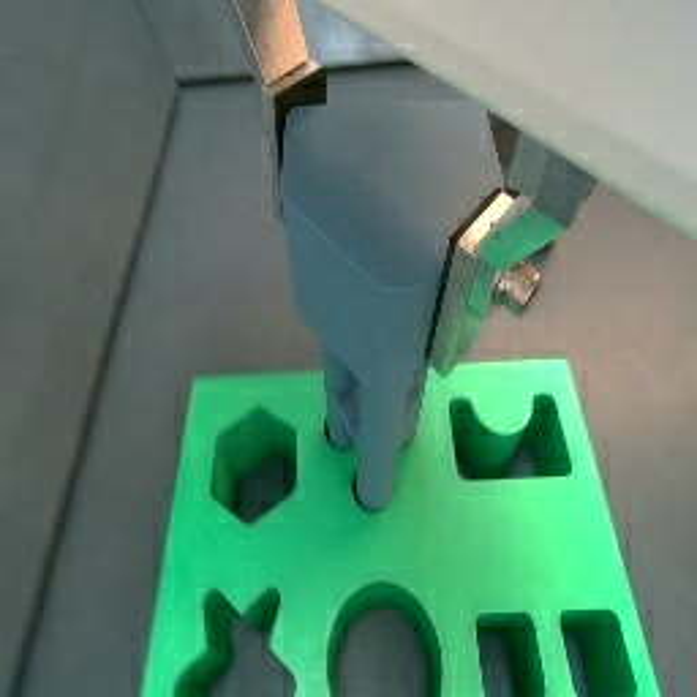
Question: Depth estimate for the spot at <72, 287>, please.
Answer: ~333 mm

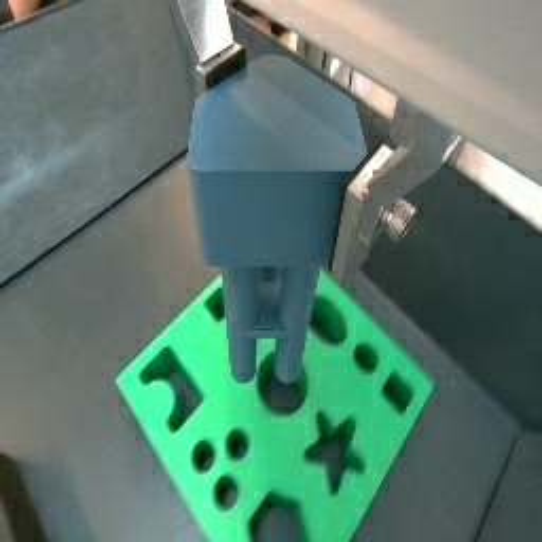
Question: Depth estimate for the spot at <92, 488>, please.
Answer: ~332 mm

